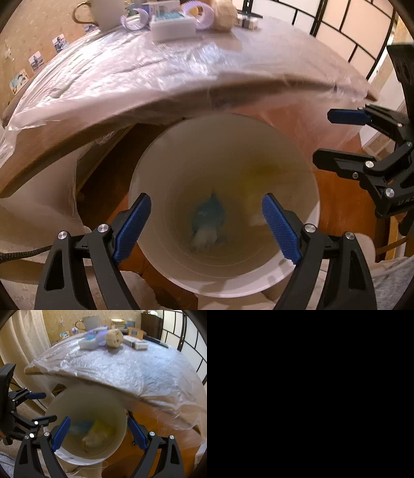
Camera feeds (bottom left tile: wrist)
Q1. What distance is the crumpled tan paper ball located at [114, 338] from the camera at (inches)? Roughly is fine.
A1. approximately 6 in

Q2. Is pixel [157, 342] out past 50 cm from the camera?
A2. no

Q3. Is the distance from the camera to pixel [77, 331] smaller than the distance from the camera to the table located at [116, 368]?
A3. no

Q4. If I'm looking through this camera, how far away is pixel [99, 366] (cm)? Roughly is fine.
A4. approximately 13 cm

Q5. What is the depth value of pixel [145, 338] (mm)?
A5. approximately 240 mm

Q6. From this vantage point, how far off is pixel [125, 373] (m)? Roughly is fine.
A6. approximately 0.12 m

